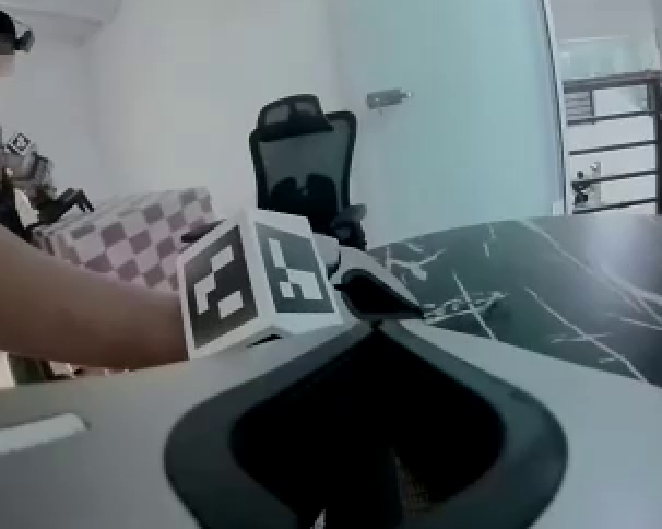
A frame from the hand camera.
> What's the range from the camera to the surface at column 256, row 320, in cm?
roughly 15.8 centimeters
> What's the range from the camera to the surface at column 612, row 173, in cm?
roughly 144.3 centimeters
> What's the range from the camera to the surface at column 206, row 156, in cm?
roughly 192.8 centimeters
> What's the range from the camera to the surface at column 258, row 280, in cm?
roughly 16.4 centimeters
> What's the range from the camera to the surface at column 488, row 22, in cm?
roughly 110.0 centimeters
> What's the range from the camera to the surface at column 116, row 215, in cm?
roughly 104.8 centimeters
